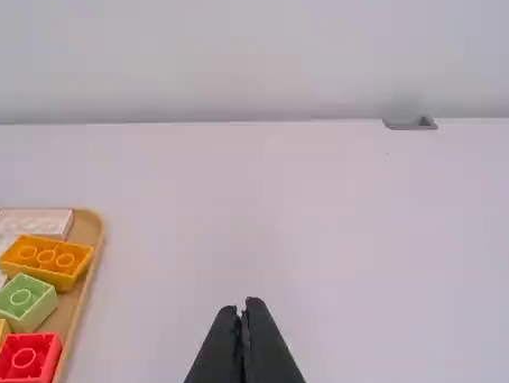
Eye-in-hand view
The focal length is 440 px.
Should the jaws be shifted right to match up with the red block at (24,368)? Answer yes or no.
no

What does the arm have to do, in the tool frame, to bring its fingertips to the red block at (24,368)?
left by 0.127 m, down by 0.146 m, forward by 0.106 m

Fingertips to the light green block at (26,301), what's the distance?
0.255 m

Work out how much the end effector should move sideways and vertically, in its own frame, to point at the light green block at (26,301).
left by 0.146 m, down by 0.140 m

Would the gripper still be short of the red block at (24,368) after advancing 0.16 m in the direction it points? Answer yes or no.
no

